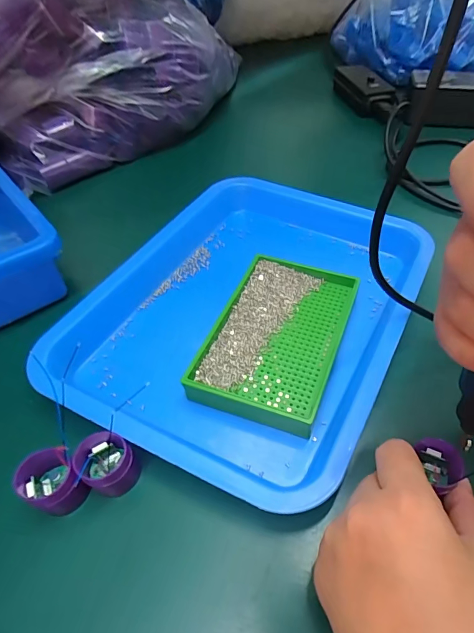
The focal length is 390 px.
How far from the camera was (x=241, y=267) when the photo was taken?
378 mm

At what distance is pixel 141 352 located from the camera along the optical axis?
308mm

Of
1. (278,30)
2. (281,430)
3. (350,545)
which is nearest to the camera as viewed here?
(350,545)

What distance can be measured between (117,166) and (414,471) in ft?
1.545

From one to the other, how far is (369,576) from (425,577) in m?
0.022

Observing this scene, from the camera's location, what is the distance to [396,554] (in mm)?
142

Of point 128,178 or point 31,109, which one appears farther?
point 128,178

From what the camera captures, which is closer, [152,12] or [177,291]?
[177,291]

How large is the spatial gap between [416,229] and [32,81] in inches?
16.14

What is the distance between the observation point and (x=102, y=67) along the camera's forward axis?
440mm

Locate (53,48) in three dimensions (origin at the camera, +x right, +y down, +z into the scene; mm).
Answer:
(-175, -258, 438)

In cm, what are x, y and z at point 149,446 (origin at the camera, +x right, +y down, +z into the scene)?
(-4.9, 7.6, 22.7)

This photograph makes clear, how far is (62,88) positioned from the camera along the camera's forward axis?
0.448 metres

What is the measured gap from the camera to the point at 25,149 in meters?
0.458

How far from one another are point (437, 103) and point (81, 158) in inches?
17.76

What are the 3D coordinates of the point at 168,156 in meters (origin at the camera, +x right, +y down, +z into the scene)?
(-0.084, -0.201, 0.544)

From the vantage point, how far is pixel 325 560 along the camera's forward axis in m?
0.164

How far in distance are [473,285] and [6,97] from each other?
49.5 cm

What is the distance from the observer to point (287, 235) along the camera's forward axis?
1.301ft

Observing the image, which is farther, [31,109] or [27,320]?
[31,109]

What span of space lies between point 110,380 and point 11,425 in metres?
0.068

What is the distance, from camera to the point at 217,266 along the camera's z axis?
37.3 centimetres

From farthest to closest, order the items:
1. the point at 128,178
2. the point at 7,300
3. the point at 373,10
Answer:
the point at 373,10 → the point at 128,178 → the point at 7,300
